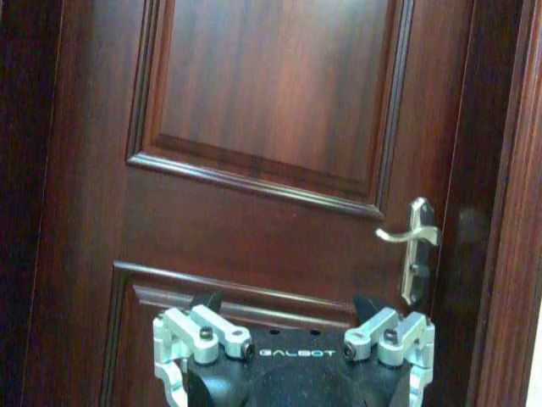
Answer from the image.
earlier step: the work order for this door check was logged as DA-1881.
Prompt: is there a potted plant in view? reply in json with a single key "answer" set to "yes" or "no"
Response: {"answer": "no"}

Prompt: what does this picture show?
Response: a black and silver robot gripper in front of a closed dark reddish-brown wooden door with raised panel trim and a metal handle.

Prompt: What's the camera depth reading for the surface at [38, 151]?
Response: 40.7cm

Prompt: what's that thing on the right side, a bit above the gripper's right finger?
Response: it's a silver lever handle.

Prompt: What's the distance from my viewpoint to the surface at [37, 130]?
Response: 40.1cm

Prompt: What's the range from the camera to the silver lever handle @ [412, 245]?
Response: 49.6cm

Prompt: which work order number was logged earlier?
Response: DA-1881

